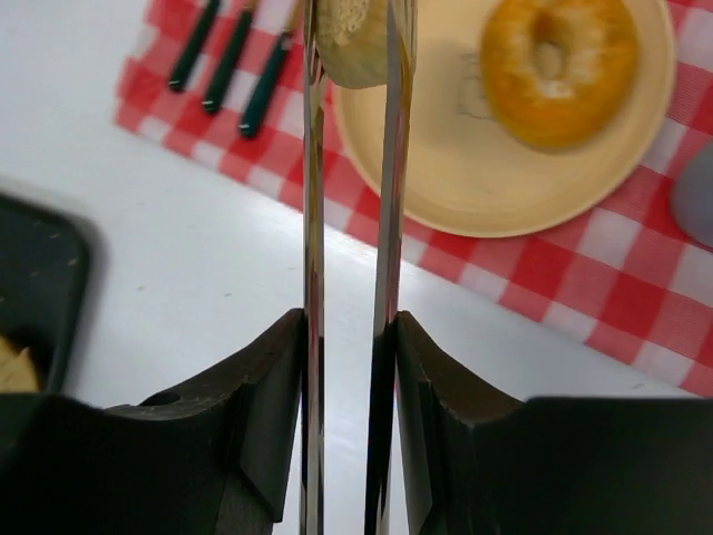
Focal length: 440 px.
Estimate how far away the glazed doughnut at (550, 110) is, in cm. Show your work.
Real size ≈ 8.0 cm
Opposite edges: (482, 74), (634, 74)
Size in pixels = 634 − 482 = 152 px
Depth = focal length × real size / size in pixels = 440 × 8.0 / 152 = 23.2 cm
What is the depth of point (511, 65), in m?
0.25
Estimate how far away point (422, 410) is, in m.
0.07
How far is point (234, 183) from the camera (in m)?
0.34
